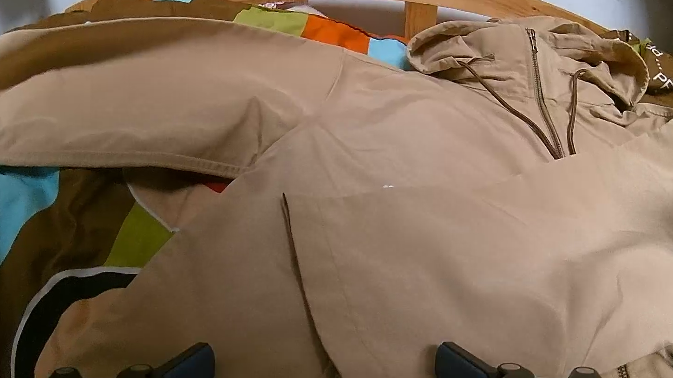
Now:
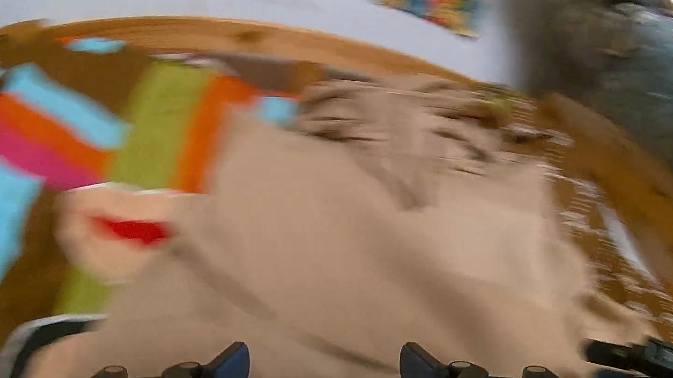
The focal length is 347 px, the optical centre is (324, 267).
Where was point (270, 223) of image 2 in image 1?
[376, 165]
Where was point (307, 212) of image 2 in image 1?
[424, 154]
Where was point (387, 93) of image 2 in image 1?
[509, 30]
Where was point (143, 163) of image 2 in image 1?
hidden
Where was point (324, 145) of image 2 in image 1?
[443, 86]
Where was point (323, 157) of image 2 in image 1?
[442, 97]
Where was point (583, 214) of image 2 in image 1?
out of view
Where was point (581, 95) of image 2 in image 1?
out of view
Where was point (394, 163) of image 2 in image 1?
[526, 107]
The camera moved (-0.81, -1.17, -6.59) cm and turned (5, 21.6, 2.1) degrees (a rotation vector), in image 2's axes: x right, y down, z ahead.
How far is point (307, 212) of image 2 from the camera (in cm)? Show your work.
In image 1: (424, 154)
Lens distortion: too large to triangulate
Depth by eye ≈ 32.7 cm
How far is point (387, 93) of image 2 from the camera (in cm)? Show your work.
In image 1: (509, 30)
Lens distortion: too large to triangulate
Depth by eye ≈ 44.1 cm
